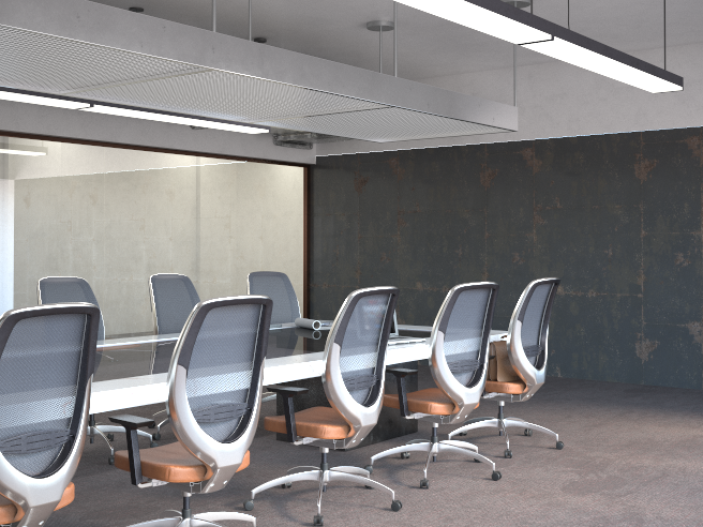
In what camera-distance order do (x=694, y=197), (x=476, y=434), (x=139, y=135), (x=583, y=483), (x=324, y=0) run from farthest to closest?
1. (x=139, y=135)
2. (x=694, y=197)
3. (x=324, y=0)
4. (x=476, y=434)
5. (x=583, y=483)

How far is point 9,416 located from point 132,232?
22.0 ft

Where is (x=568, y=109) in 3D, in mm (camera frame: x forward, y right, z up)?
(9931, 2291, 1623)

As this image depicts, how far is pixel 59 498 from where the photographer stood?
3464mm

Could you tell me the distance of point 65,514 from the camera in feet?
16.2

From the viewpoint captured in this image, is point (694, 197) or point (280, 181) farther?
point (280, 181)

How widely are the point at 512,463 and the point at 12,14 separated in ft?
12.9

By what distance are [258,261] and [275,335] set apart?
4862 millimetres

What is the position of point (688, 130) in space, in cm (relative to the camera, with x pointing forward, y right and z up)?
(915, 328, 130)

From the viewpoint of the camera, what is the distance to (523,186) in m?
10.3

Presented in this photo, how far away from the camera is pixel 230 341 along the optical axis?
4.08 metres

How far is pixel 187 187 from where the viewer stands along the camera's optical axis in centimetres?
1058

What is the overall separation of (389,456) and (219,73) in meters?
2.71

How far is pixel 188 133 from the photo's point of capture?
10.4m

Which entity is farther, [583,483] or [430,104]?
[430,104]

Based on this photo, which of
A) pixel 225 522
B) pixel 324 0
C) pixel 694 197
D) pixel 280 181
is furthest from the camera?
pixel 280 181

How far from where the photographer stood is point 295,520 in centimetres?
480

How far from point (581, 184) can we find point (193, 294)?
4493 mm

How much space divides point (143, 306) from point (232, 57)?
5541 mm

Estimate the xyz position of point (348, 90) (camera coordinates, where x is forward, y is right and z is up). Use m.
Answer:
(5.83, -0.02, 1.07)

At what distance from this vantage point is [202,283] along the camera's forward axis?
10773 mm

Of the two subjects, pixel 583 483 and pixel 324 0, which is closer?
pixel 583 483

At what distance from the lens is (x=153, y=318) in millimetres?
7074
